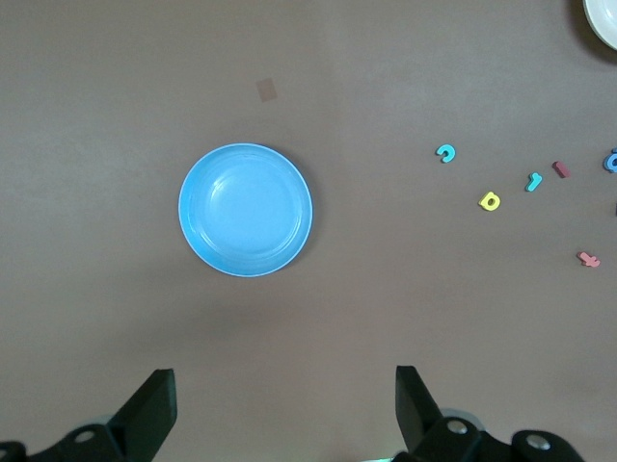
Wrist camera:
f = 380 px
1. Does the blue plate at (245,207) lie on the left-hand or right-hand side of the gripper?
left
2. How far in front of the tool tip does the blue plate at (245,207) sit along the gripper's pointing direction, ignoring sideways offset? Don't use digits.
four hundred thirteen millimetres
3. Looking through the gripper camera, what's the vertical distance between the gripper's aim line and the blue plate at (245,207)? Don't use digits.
sixty-nine millimetres up
